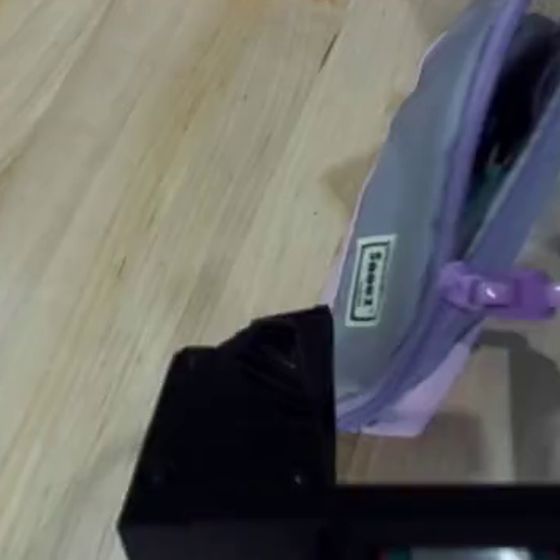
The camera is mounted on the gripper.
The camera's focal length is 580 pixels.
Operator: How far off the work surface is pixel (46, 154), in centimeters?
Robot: About 0.0 cm
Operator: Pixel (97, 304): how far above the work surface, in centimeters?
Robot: About 0.0 cm
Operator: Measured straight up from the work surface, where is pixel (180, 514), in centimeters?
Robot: About 19.3 cm
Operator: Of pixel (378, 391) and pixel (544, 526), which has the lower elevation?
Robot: Pixel (378, 391)
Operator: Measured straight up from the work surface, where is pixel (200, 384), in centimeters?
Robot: About 17.0 cm
